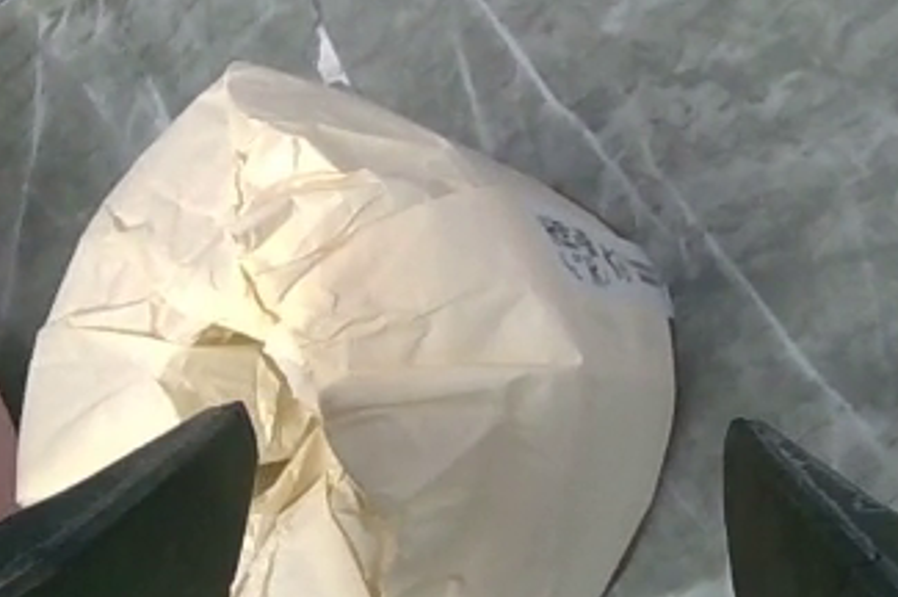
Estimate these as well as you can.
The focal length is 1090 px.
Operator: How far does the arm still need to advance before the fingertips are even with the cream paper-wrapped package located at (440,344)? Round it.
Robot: 0.02 metres
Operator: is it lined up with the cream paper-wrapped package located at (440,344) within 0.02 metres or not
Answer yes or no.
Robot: Yes
